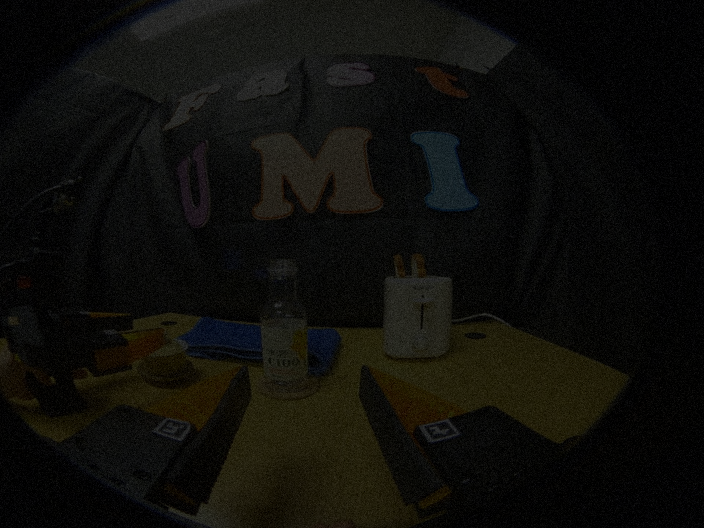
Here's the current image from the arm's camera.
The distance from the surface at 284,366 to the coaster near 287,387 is 4.0 centimetres.
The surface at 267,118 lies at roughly 63.1 centimetres from the camera.
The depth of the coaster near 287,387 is 27.2 centimetres.
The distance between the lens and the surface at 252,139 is 62.8 centimetres.
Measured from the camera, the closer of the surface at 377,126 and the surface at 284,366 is the surface at 284,366.
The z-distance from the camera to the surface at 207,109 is 65.6 centimetres.
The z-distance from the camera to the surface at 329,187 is 61.3 centimetres.
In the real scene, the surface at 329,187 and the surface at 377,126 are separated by 29.0 centimetres, point to point.
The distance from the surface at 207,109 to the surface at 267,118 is 36.7 centimetres.
